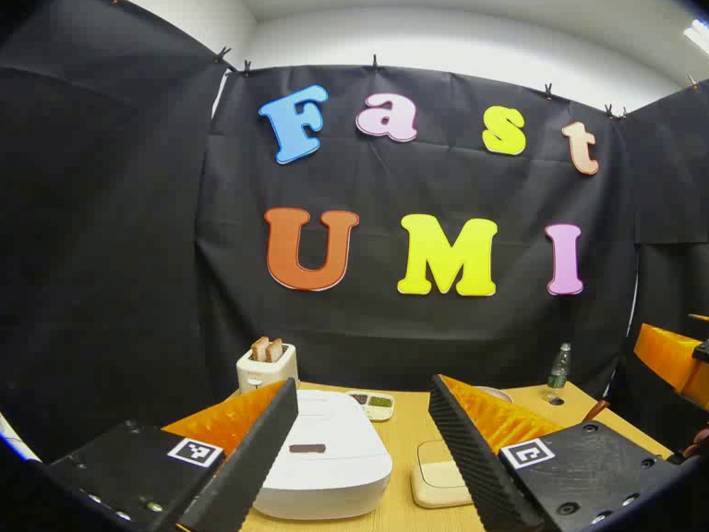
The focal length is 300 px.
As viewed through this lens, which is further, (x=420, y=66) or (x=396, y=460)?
(x=420, y=66)

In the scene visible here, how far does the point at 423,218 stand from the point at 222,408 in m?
0.899

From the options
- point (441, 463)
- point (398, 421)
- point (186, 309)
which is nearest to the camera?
point (441, 463)

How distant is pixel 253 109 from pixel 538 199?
1.122 m

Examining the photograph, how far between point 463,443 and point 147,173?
965 mm

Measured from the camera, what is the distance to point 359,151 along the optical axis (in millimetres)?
925

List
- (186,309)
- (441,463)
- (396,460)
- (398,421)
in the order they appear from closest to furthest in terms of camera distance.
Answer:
1. (441,463)
2. (396,460)
3. (398,421)
4. (186,309)

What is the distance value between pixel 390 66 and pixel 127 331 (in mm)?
1377

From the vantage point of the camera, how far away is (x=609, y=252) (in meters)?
0.764

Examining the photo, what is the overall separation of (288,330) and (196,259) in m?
0.419

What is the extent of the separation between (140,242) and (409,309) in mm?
864

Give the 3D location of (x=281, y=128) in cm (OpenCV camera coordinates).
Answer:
(-27.1, -55.1, 92.6)

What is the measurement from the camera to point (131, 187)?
0.634 m

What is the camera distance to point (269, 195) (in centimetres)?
94.1

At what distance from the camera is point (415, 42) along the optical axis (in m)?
0.896

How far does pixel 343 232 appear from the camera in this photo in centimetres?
93.6

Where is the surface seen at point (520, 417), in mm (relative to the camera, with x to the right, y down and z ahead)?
(64, 70, 89)

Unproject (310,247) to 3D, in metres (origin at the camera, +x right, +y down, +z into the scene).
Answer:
(-0.142, -0.068, 0.940)

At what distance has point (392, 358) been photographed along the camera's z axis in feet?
3.008

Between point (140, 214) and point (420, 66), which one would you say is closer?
point (140, 214)

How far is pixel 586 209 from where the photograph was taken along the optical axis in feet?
2.646

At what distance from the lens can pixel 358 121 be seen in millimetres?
914
